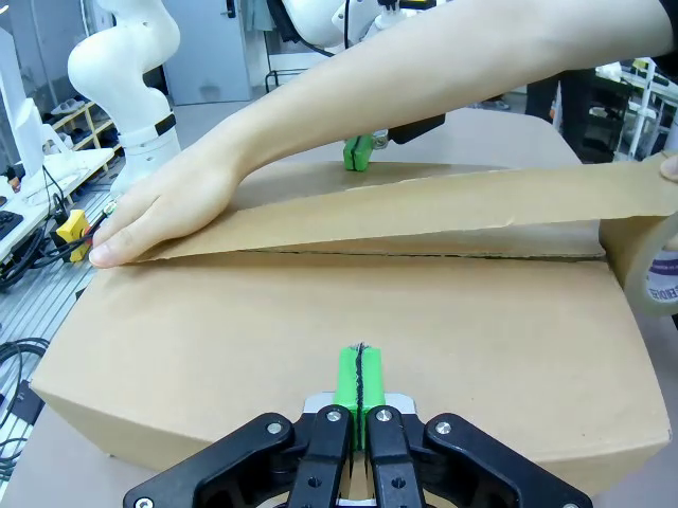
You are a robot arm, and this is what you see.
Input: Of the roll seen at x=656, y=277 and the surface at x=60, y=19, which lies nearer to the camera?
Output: the roll seen at x=656, y=277
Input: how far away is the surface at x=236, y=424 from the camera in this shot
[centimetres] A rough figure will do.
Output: 14cm
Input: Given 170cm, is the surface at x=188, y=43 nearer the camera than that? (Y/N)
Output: N
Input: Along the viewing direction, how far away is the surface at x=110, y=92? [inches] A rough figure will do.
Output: 20in
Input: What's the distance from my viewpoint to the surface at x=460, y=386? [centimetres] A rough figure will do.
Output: 15cm
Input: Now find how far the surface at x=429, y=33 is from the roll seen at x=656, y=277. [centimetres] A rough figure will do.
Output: 22cm
